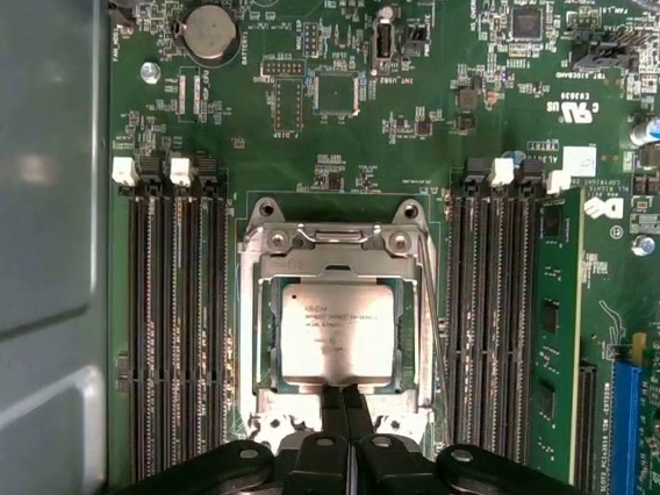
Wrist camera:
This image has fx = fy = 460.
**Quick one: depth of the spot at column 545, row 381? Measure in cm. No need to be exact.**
17

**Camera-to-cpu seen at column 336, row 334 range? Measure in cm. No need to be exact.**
18

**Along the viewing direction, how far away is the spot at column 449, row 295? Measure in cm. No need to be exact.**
18

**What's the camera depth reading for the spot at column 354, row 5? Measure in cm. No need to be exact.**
18

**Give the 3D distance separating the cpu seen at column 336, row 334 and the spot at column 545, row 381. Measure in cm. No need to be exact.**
8

